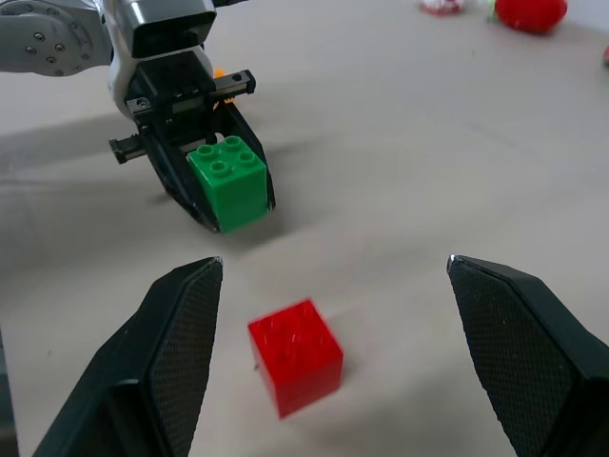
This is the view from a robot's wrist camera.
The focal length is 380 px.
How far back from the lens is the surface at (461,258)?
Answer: 0.095 m.
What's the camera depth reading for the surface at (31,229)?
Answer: 0.258 m.
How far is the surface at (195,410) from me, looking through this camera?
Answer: 0.077 m.
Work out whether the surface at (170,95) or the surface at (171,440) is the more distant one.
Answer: The surface at (170,95).
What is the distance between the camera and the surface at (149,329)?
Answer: 0.064 m.
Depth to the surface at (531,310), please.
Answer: 0.067 m.
